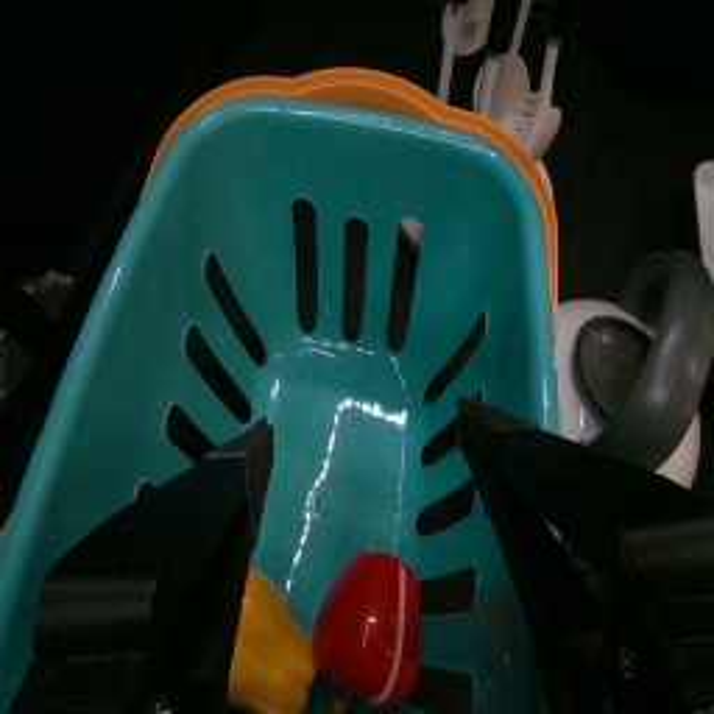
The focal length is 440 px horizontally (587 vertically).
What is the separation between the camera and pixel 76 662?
0.225 ft

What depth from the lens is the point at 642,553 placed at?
7.2 cm

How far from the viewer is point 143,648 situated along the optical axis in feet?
0.225

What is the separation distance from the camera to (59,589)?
70 mm

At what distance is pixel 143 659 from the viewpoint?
6.8 centimetres

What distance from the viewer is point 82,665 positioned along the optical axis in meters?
0.069
